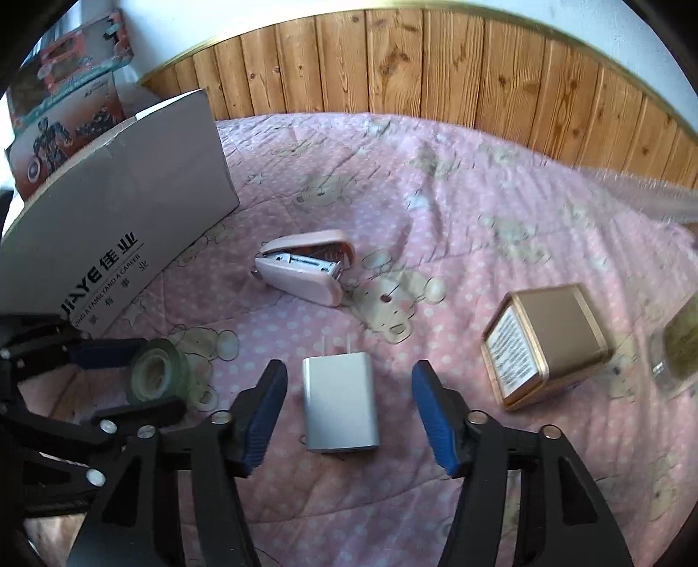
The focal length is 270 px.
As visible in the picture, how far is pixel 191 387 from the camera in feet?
0.412

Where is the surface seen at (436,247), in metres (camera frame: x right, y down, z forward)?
(0.062, -0.034, 0.181)

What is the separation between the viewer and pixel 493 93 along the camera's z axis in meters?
0.269

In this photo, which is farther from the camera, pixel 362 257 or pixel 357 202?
pixel 357 202

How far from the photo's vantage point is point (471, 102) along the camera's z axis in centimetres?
29.9

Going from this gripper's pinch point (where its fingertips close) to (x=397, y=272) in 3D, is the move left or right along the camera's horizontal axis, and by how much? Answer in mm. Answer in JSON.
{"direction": "right", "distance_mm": 30}

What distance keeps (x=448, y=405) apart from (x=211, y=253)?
19.6cm

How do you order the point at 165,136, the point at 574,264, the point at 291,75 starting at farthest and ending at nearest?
the point at 291,75 → the point at 574,264 → the point at 165,136

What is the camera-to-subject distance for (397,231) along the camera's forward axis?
0.193 metres

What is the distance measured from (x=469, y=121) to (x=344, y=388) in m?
0.428

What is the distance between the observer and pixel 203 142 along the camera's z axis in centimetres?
16.4

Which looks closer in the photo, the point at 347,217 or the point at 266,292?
the point at 266,292

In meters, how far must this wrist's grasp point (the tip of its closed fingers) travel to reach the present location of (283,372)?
0.034

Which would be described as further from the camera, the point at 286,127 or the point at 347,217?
the point at 286,127

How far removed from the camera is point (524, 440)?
6.2cm

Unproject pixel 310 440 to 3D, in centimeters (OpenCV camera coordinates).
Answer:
(-1.5, 5.8, 9.7)

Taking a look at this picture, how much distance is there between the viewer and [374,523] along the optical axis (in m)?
0.085

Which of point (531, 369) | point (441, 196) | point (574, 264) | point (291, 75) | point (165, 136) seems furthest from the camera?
point (291, 75)

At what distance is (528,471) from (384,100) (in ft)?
1.598

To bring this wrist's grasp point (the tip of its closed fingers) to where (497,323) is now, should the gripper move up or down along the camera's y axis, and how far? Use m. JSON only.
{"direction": "up", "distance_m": 0.023}

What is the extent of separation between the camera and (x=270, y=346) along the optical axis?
0.142 metres

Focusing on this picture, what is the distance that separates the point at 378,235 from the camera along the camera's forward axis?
19.1cm

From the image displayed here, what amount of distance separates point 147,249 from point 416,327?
0.202 metres

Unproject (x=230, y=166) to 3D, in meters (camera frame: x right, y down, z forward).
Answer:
(-0.154, -0.169, 0.297)

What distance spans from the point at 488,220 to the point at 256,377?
0.688 ft

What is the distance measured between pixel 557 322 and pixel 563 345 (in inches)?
0.44

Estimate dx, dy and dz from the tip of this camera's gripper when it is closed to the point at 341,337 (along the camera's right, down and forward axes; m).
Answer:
(-0.005, -0.014, 0.014)
